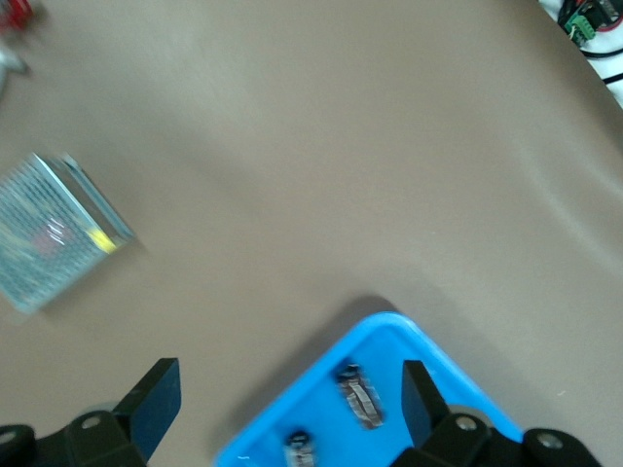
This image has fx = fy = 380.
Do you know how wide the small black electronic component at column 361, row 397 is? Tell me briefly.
Around 2.9 cm, I'd say.
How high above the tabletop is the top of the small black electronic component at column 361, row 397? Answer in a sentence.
It reaches 4.1 cm.
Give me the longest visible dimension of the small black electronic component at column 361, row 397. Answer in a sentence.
It's about 6.3 cm long.
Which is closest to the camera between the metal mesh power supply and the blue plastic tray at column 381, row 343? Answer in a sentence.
That would be the metal mesh power supply.
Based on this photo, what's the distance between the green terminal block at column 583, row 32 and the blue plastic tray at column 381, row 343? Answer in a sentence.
It's about 36.5 cm.
